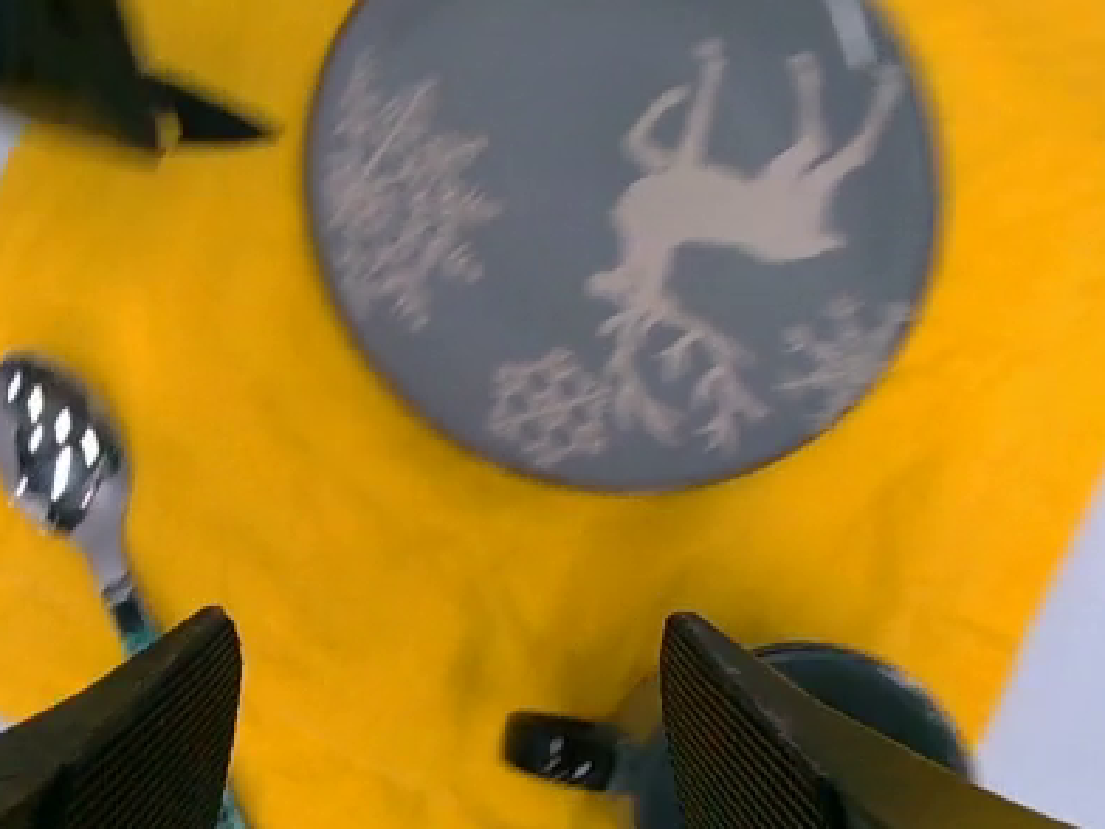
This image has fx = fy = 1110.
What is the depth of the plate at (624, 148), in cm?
37.2
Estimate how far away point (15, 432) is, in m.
0.350
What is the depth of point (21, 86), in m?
0.175
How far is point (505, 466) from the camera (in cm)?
35.7
